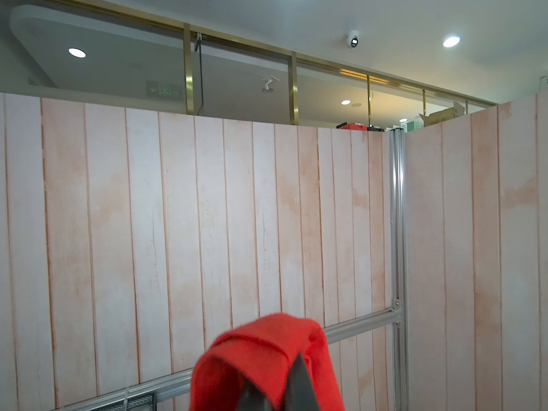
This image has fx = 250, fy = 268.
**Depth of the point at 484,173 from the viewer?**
61.3 centimetres, roughly.

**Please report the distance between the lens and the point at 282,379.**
I'd say 6.8 centimetres.

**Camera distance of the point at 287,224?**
Its depth is about 67.8 centimetres.

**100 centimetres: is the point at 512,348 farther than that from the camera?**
No.

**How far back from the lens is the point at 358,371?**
About 76.9 centimetres.

